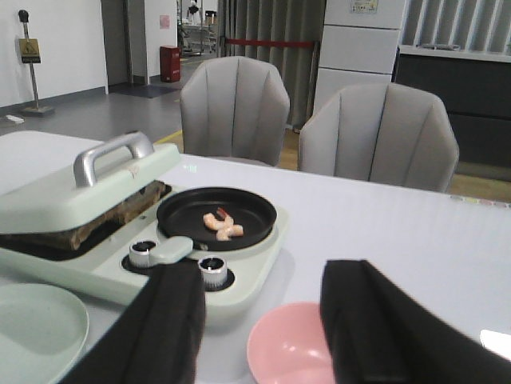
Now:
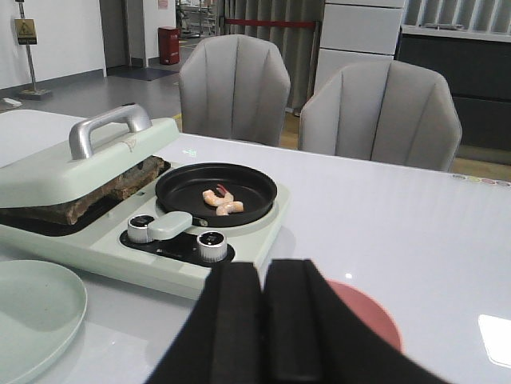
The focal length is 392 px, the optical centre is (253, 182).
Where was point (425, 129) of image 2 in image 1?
[423, 149]
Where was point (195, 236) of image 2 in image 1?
[196, 261]
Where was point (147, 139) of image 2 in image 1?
[149, 165]
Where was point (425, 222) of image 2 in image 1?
[422, 245]
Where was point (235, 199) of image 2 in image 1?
[235, 223]
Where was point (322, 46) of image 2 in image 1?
[320, 66]
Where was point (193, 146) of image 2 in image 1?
[194, 164]
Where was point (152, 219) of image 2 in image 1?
[154, 245]
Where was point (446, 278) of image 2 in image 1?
[443, 301]
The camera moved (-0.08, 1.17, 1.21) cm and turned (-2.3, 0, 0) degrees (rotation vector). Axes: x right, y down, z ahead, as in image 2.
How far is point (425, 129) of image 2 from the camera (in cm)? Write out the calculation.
In image 1: (423, 149)
Lens distortion: small
Corrected for the turn = (423, 149) rotated by (2.3, 0, 0) degrees = (424, 133)
Parallax in y = 133 − 129 = 4 px, too small to triangulate
Estimated depth ≈ 118.8 cm
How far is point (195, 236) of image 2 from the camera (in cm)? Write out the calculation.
In image 1: (196, 261)
Lens distortion: small
Corrected for the turn = (196, 261) rotated by (2.3, 0, 0) degrees = (196, 245)
Parallax in y = 245 − 236 = 9 px, too small to triangulate
Estimated depth ≈ 45.2 cm
